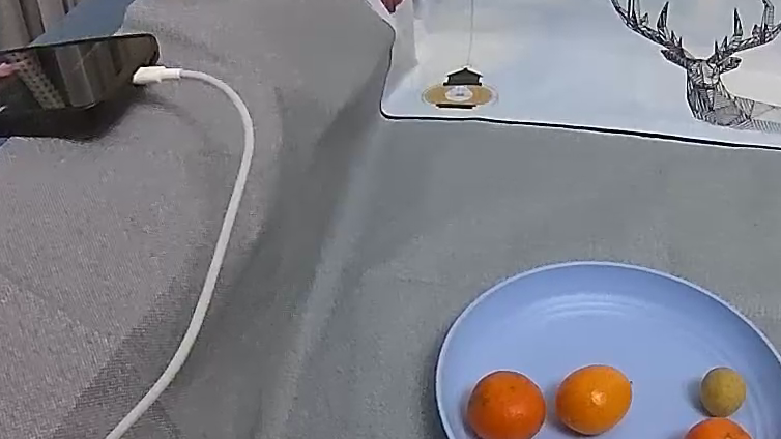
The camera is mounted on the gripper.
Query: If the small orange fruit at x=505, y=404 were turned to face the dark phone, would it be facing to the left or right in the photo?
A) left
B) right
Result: A
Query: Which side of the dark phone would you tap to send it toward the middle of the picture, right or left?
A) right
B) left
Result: B
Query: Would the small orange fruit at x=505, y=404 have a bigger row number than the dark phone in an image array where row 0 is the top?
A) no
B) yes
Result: B
